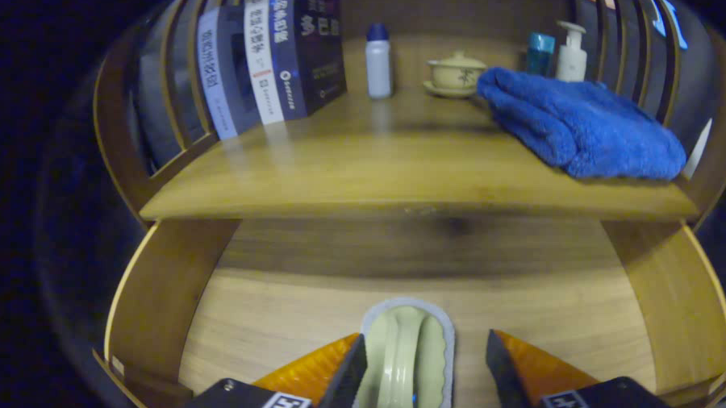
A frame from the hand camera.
From where the camera is, is the countertop at pixel (391, 172) the more distant one compared to the wooden drawer at pixel (286, 318)? Answer in JSON.
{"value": false}
From where the camera is, is the folded blue towel at pixel (581, 128) the more distant one compared to the saucer at pixel (452, 93)? Answer in JSON.
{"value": false}
From where the camera is, is pixel (519, 229) the more distant one compared to pixel (435, 171)? Answer in JSON.
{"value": true}
From where the camera is, is pixel (611, 126) the more distant one compared to pixel (536, 139)? Answer in JSON.
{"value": false}
